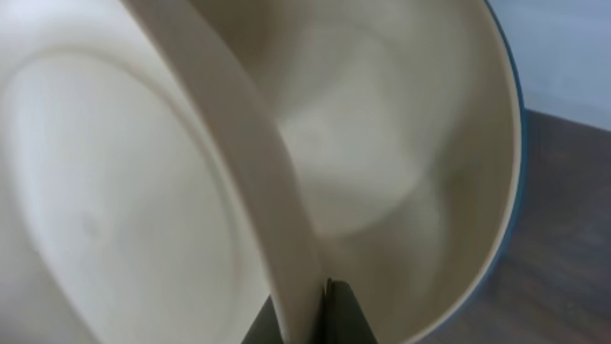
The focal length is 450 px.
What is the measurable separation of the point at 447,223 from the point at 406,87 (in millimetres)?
67

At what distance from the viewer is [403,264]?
220mm

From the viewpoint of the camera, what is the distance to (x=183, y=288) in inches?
5.81

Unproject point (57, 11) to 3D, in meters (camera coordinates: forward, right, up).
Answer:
(0.125, -0.072, 0.047)

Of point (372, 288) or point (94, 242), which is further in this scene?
point (372, 288)

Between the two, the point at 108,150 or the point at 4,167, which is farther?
the point at 4,167

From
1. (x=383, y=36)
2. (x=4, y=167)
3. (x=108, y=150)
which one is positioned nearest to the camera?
(x=108, y=150)

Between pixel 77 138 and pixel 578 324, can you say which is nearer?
pixel 77 138

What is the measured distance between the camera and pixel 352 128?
9.39 inches

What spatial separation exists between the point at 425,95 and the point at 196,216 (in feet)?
0.416

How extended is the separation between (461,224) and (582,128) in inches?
2.56

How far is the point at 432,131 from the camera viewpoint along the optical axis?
0.212m

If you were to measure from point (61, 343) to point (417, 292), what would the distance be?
148 millimetres

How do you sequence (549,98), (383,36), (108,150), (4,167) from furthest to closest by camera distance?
(383,36) > (549,98) > (4,167) > (108,150)

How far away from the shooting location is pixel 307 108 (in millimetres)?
248

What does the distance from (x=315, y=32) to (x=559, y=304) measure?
6.86 inches

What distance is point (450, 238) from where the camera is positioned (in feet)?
0.665

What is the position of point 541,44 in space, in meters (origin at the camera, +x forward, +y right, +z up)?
(0.192, 0.103, 0.056)

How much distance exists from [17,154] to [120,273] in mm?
56

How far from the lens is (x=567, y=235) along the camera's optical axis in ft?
0.656

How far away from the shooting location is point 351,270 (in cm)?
23.5

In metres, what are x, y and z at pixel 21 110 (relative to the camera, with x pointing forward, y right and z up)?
(0.147, -0.096, 0.021)

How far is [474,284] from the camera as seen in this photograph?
175 mm
